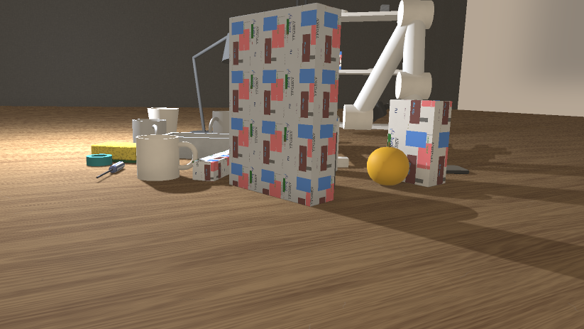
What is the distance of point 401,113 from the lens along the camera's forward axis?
785 millimetres

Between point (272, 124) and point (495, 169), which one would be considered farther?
point (495, 169)

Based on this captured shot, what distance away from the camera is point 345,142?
1.438 metres

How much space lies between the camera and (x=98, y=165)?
879mm

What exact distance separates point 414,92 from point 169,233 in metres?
0.682

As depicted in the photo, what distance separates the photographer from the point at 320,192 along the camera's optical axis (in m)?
0.619

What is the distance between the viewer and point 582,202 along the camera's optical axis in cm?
67.1

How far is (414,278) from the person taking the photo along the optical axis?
0.376 m

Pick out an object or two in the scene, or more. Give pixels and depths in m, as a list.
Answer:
- box (284,101): 0.618 m

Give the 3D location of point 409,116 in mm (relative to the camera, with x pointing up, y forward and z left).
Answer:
(91, 773, -225)

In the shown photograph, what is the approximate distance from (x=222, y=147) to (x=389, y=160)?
444 millimetres

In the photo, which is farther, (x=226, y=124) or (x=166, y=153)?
(x=226, y=124)

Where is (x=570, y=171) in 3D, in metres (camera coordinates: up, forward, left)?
(-0.017, 0.965, -0.664)

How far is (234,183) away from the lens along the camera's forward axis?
726mm

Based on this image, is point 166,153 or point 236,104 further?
point 166,153

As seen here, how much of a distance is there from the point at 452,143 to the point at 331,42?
41.06 inches

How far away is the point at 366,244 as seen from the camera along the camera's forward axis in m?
0.460

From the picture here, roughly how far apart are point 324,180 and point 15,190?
1.637ft
